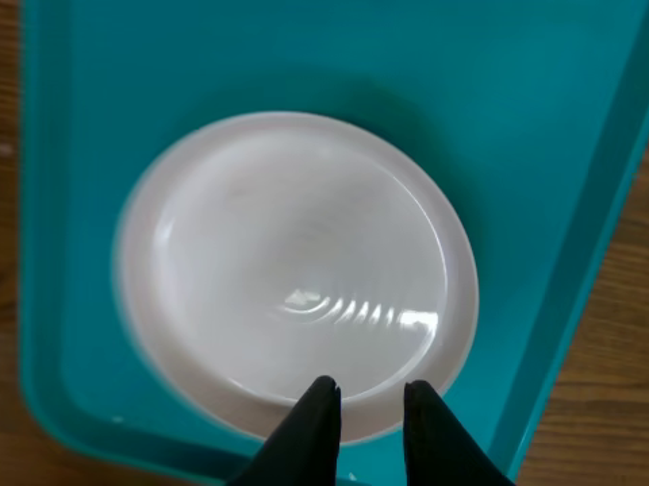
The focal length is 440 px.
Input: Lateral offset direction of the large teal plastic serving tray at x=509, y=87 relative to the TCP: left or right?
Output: right
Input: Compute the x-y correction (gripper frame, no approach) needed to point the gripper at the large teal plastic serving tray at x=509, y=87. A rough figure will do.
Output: 0.07 meters to the right, then 0.05 meters up
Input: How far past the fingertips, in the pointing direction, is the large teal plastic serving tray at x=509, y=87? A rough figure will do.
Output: around 0.16 meters
